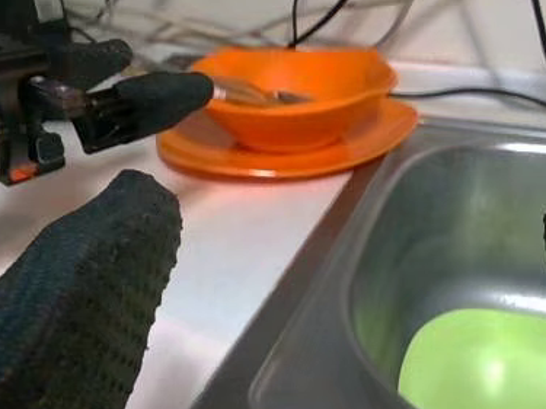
Tell me which of point (185, 347) and point (40, 284) is more distant from the lens.
point (185, 347)
Is point (48, 322) further away from the camera than point (290, 85)?
no
How far from the camera would you say point (428, 149) is? Roughly is fine.
19 in
quick q: point (406, 0) farther from cam than point (222, 364)?
yes
